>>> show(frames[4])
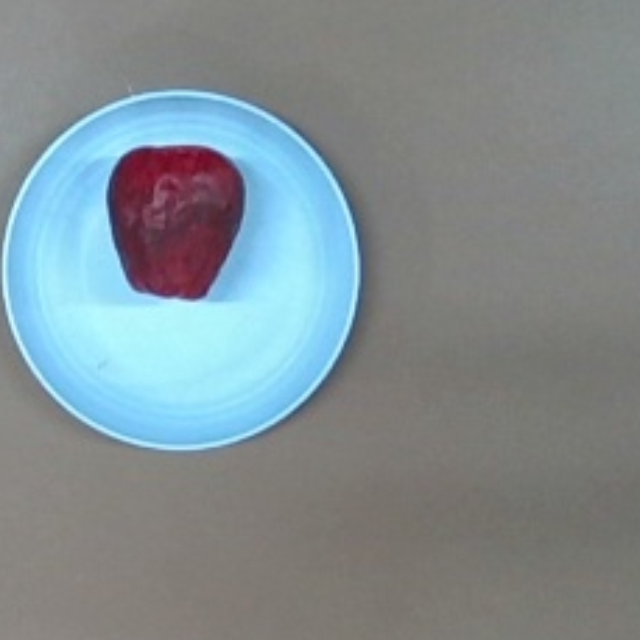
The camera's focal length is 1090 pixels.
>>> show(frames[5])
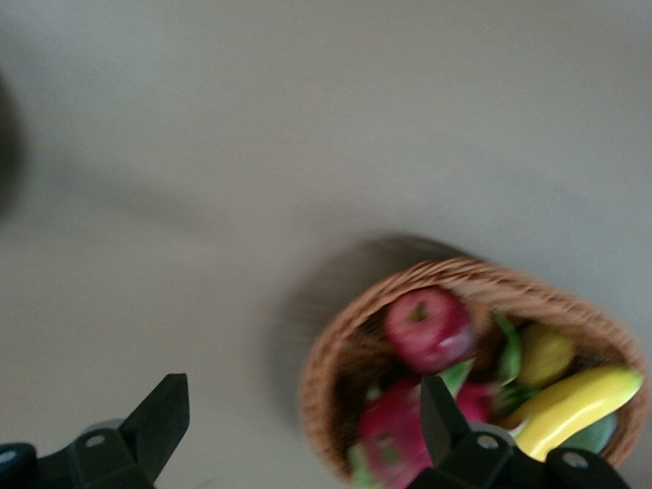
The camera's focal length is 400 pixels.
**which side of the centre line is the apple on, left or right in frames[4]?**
Left.

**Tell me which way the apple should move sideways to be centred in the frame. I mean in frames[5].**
Left.

